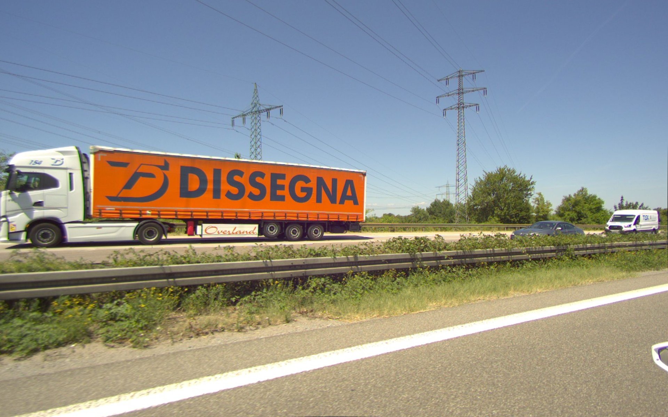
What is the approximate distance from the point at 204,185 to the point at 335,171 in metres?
7.25

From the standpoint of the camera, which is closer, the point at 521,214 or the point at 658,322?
the point at 658,322

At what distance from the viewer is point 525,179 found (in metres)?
46.0

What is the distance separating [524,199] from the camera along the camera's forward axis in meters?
43.9

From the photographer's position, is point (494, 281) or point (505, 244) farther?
point (505, 244)

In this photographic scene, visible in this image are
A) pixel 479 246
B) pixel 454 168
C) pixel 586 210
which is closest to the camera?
pixel 479 246

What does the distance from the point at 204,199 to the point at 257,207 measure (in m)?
2.63

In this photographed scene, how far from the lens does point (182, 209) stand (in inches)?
624

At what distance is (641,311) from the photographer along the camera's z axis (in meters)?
5.44

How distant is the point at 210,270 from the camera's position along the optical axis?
5.26 metres

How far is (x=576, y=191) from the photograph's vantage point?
5342 cm

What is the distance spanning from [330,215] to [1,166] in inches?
1281

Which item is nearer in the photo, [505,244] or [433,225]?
[505,244]

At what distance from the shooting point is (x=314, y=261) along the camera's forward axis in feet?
20.1

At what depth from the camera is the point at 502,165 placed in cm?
4671

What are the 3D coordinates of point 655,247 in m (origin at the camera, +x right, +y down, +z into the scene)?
(12.26, 1.35, 13.15)

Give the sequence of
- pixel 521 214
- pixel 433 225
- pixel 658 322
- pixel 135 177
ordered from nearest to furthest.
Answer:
pixel 658 322
pixel 135 177
pixel 433 225
pixel 521 214

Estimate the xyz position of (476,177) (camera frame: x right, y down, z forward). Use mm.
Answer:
(20019, -4634, 48886)

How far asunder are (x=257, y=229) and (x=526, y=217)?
3864 cm

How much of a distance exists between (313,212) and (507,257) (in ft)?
38.7

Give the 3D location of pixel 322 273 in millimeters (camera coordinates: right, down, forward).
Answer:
(-260, 1114, 6349)

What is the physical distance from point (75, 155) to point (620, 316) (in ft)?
58.4

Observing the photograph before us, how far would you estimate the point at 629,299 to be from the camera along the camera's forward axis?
6152mm
